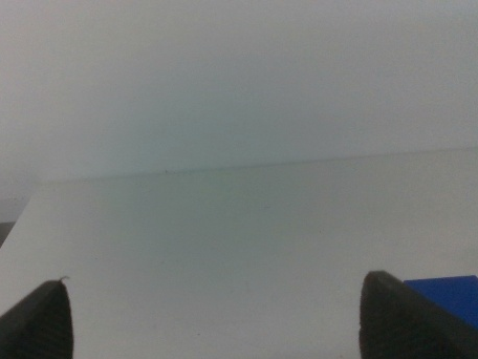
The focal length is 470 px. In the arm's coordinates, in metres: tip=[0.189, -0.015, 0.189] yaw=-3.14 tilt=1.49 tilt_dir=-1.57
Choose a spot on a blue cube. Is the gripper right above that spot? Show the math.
Blue cube: pixel (464, 302)
Going straight down, the gripper lands: below the image
Offset right in the image ≈ 0.157 m
Offset up in the image ≈ 0.142 m
Image right, in the arm's axes = (cos(yaw), sin(yaw)) = (cos(-3.14), sin(-3.14)) = (-1.000, -0.002)
Image up, in the arm's axes = (-sin(yaw), cos(yaw)) = (0.002, -1.000)
Move = offset right × image right + offset up × image up = 0.157 × (-1.000, -0.002) + 0.142 × (0.002, -1.000) = (-0.157, -0.142) m
Goal = tip + move = (0.189, -0.015) + (-0.157, -0.142) = (0.032, -0.157) m
Distance to move = √((-0.157)² + (-0.142)²) = 0.212 m
Lined up (within 0.02 m)? 0.212 ≥ 0.02, so no
